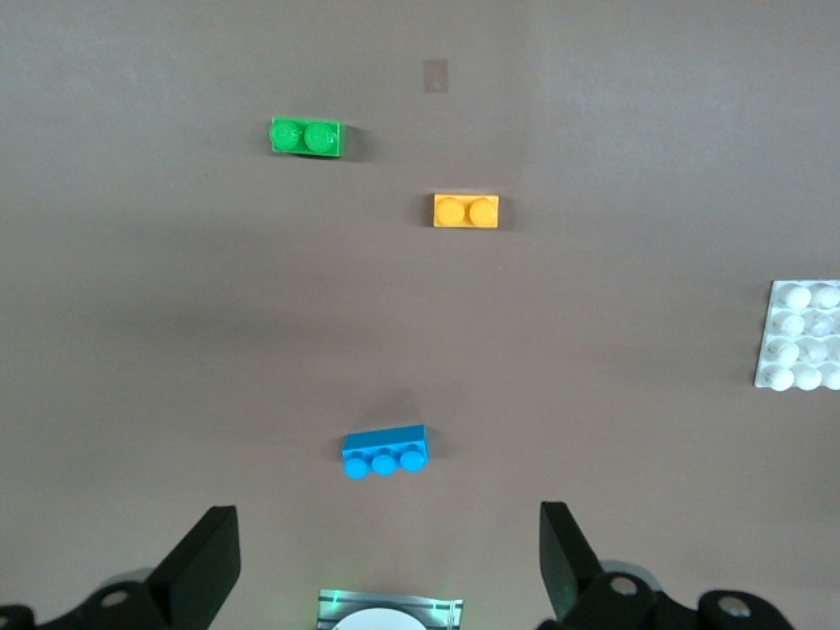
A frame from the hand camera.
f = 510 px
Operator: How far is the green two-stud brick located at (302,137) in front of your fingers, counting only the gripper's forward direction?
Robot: around 323 mm
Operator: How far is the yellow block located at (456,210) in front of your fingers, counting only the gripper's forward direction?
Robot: around 336 mm
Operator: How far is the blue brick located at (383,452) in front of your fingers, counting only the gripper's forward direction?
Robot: around 402 mm
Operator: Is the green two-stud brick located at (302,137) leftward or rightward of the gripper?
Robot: left
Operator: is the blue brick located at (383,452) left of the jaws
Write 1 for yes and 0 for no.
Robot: 1
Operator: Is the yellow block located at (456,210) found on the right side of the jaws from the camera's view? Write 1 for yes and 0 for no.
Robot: 1
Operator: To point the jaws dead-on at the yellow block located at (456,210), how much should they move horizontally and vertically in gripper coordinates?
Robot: right by 40 mm, up by 138 mm
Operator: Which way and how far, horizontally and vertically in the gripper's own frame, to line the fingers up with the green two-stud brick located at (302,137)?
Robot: left by 103 mm, up by 204 mm
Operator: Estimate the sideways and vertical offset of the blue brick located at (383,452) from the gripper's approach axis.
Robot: left by 36 mm, down by 122 mm
